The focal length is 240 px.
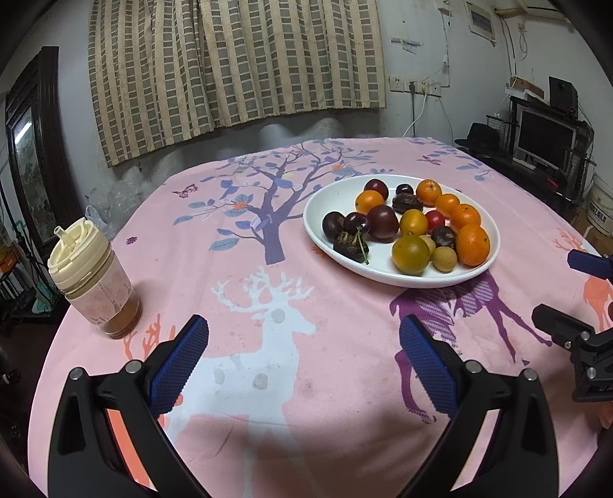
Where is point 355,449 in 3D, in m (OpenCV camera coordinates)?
(0.034, 0.130, 0.112)

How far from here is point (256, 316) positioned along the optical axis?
0.215 metres

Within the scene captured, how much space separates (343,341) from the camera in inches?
7.26

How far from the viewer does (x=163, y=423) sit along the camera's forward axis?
12.7 centimetres

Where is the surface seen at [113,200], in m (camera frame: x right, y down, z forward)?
(-0.915, -0.250, 0.848)

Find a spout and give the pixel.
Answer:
(62, 233)

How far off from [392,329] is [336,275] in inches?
3.26

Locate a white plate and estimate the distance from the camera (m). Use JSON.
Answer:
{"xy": [333, 199], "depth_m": 0.347}

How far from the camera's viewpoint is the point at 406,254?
0.207 metres

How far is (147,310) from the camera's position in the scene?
22.6cm

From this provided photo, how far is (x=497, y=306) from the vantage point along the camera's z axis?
6.96 inches

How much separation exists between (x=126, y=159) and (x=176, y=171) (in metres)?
0.294

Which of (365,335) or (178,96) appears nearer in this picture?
(365,335)

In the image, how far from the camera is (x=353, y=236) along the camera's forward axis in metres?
0.245

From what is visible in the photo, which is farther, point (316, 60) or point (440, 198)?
point (316, 60)

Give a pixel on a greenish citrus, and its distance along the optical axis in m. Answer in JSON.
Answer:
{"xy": [410, 250], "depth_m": 0.206}

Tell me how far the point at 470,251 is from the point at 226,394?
0.845ft

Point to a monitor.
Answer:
[544,138]

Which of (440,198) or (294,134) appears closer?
(440,198)

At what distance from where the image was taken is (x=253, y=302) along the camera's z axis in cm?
22.9

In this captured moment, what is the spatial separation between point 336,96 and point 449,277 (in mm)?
951
